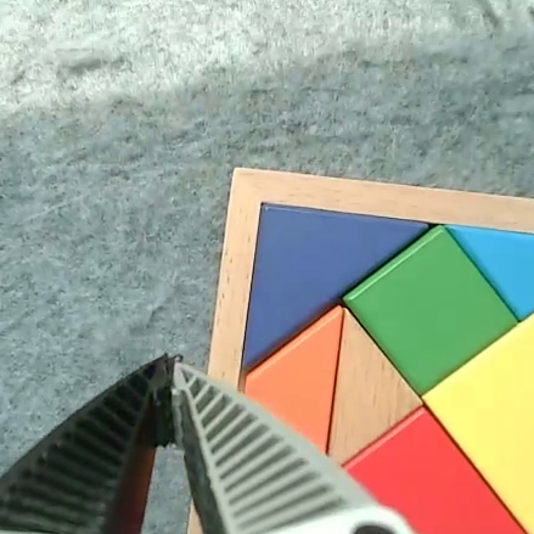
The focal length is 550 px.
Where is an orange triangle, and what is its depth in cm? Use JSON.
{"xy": [301, 394], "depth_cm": 15.9}
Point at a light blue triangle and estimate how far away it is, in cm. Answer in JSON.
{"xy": [532, 260], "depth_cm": 15.4}
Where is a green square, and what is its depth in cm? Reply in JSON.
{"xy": [428, 310], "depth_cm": 15.5}
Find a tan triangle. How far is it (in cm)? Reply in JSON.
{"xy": [367, 394], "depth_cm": 15.7}
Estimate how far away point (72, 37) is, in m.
0.17
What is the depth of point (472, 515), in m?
0.15
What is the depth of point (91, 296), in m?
0.17
